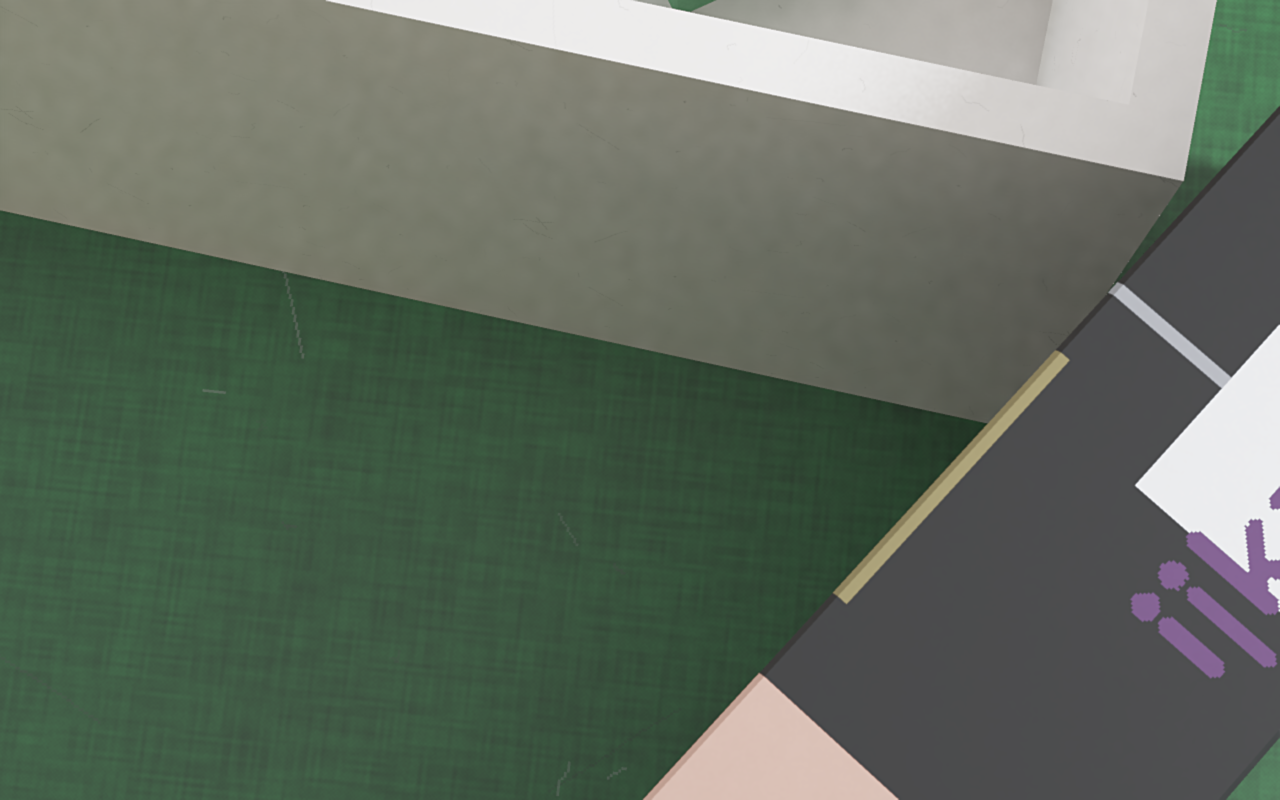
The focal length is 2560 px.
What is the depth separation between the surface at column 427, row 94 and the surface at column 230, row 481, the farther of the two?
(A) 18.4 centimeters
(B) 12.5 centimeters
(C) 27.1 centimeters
B
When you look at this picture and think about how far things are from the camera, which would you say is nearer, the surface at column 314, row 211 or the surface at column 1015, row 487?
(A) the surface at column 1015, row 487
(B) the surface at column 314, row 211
A
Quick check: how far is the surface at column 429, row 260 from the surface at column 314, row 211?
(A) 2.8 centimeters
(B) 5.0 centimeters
A
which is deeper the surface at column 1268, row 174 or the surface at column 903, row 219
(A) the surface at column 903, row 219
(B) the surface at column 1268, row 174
A
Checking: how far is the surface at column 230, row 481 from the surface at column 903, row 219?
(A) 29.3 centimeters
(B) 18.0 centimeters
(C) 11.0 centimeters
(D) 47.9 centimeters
B
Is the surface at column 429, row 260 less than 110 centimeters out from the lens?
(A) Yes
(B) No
A
